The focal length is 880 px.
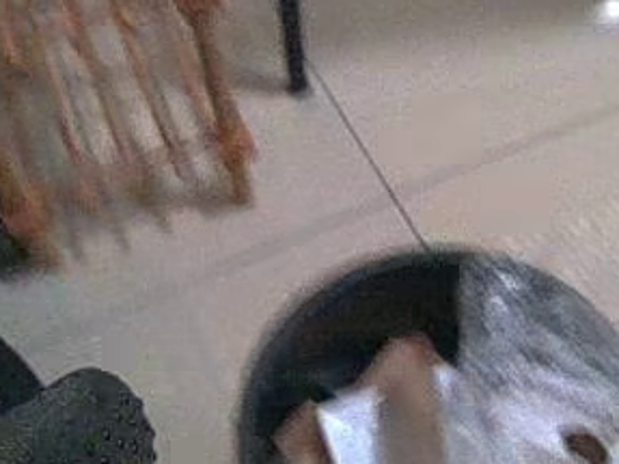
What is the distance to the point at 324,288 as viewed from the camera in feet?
1.755

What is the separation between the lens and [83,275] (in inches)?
32.59

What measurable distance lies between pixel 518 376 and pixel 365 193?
398 mm

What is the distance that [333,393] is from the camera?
597 mm

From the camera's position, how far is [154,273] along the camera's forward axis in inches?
32.44

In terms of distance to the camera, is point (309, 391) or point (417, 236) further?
point (417, 236)

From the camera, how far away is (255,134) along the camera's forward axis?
0.908 m

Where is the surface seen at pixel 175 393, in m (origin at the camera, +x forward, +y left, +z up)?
(0.755, 0.116, -0.141)

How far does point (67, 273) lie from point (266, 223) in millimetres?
191

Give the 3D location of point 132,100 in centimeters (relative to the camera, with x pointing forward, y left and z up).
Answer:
(93.5, 18.2, 13.3)

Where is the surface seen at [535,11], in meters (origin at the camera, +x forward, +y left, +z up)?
(0.968, -0.245, 0.235)

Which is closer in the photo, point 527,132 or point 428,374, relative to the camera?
point 428,374

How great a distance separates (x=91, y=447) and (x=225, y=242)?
2.473 ft

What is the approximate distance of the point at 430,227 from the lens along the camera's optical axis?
2.734ft

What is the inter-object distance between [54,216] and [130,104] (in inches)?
6.03

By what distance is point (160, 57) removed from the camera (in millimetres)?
958

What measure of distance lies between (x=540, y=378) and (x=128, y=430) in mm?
413

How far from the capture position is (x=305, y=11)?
997 mm

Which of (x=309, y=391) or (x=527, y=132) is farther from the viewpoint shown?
(x=527, y=132)

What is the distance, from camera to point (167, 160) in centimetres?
88.7

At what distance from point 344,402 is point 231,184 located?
1.220 ft
